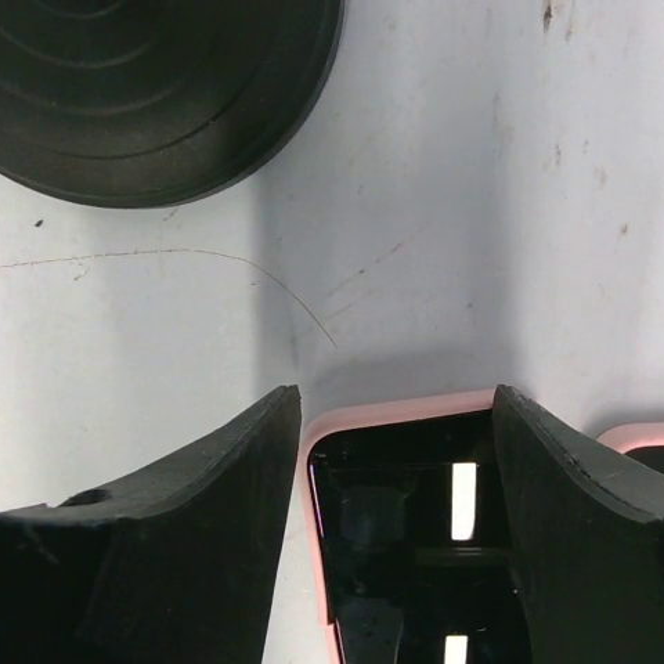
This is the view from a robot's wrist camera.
How far does the pink-cased phone at (x=354, y=418) lie from the point of view of this shot?
The depth is 16cm.
Looking at the gripper, is the pink-cased phone at (x=354, y=418) off to its left or its right?
Should be left.
